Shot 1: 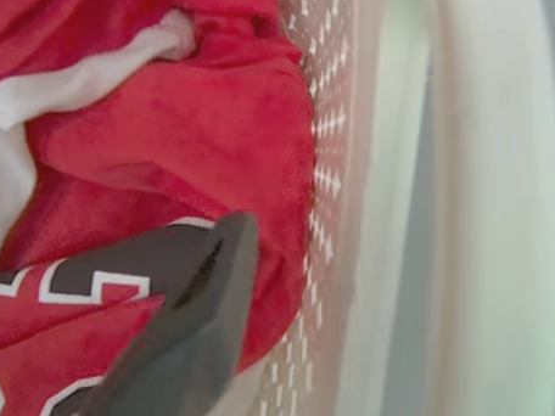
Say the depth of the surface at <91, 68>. ~17.9 centimeters.
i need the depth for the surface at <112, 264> ~18.5 centimeters.
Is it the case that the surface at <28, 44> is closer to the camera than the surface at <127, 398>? No.
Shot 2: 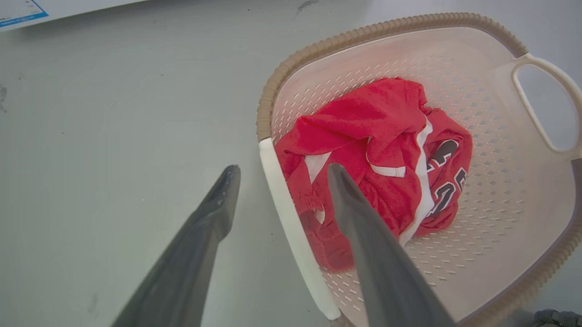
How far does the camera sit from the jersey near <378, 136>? ~24.1 centimeters.
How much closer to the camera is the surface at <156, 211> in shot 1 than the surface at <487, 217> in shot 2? 6.5 centimeters.
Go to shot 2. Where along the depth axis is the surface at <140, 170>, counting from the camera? ~29.3 centimeters.
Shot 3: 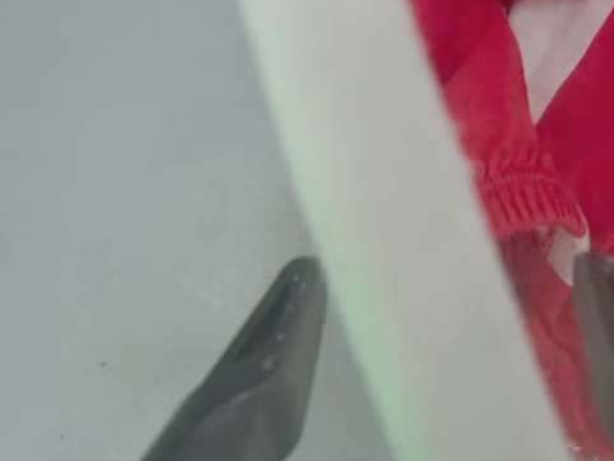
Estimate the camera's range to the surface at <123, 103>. ~23.5 centimeters.
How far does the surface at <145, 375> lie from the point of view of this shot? ~23.3 centimeters.
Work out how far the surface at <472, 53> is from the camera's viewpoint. ~17.8 centimeters.
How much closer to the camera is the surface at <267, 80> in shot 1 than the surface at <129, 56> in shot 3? 5.2 centimeters.
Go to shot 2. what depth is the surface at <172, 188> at ~29.5 centimeters.
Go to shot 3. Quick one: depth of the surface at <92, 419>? ~23.4 centimeters.
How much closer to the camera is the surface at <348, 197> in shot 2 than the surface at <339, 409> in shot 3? 13.5 centimeters.
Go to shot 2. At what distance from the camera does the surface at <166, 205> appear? ~28.9 centimeters.
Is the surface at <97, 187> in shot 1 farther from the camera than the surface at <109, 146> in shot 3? No.
